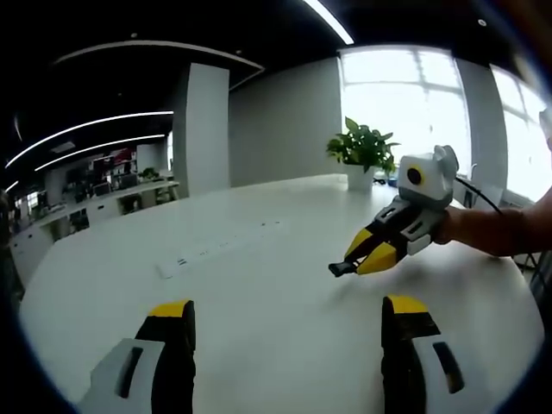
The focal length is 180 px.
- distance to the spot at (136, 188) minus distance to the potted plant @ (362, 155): 102.3 cm.
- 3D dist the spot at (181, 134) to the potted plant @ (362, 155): 232.9 cm.
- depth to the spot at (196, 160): 215.7 cm.
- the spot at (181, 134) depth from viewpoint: 201.7 cm.
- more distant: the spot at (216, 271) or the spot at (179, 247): The spot at (179, 247).
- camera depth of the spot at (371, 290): 19.0 cm.
